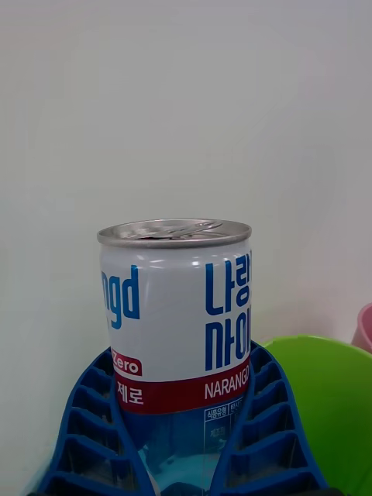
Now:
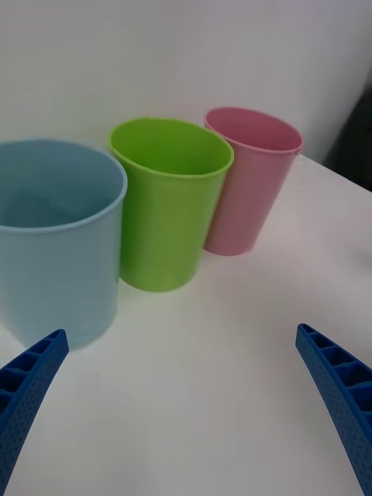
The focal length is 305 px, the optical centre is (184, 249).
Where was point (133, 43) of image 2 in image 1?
[260, 238]
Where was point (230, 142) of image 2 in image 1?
out of view
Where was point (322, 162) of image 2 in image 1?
out of view
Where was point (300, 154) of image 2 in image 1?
out of view
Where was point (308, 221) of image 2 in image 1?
out of view
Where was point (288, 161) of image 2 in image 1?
out of view
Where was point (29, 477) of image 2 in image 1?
out of view
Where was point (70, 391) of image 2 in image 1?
out of view
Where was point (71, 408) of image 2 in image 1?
out of view
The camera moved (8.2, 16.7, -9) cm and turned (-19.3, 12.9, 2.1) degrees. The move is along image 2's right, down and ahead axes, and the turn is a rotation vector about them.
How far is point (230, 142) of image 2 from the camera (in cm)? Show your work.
Same point in image 1: out of view, so can't triangulate
Depth ≈ 43.0 cm
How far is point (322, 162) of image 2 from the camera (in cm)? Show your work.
Same point in image 1: out of view, so can't triangulate
Depth ≈ 112.2 cm
